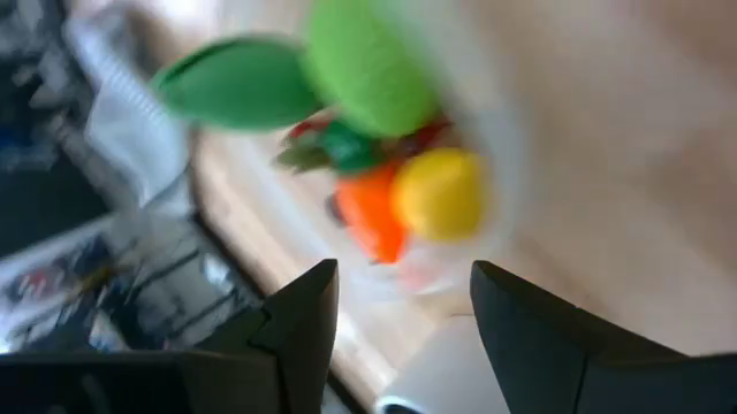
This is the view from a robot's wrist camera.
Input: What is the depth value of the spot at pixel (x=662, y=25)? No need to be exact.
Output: 13 centimeters.
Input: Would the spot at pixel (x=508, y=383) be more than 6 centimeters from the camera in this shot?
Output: Yes
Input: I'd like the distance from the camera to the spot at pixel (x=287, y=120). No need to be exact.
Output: I'd say 20 centimeters.
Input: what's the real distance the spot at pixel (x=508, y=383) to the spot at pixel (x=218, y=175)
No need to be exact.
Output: They're about 47 centimeters apart.
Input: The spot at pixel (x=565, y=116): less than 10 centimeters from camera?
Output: No
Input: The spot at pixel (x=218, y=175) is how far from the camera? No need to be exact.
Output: That's 48 centimeters.
